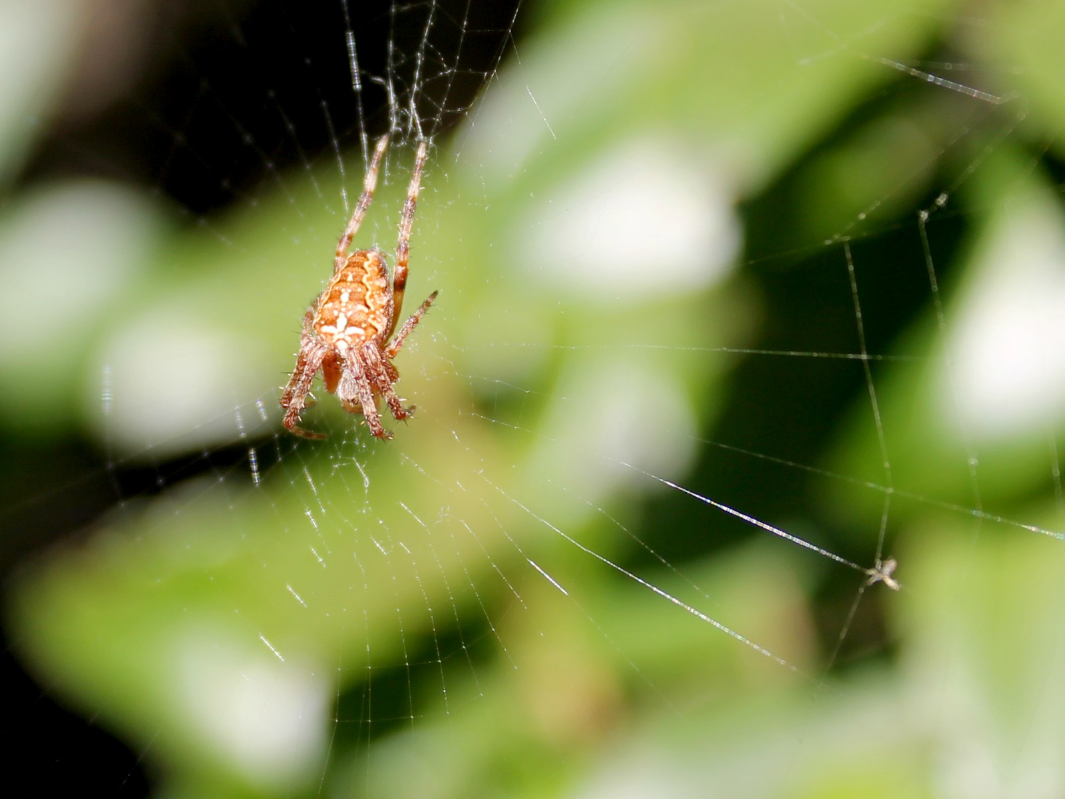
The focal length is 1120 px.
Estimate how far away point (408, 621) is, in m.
0.075
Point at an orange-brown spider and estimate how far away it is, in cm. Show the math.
Pixel: (358, 319)
Opposite edges: (324, 436), (420, 142)
Span in pixels = √((420 - 324)² + (436 - 142)²) = 309 px
Actual span ≈ 2.7 cm
Depth = focal length · actual span / span in pixels = 1120 · 2.7 / 309 = 9.8 cm
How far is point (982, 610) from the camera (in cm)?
6.9
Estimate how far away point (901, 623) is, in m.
0.070
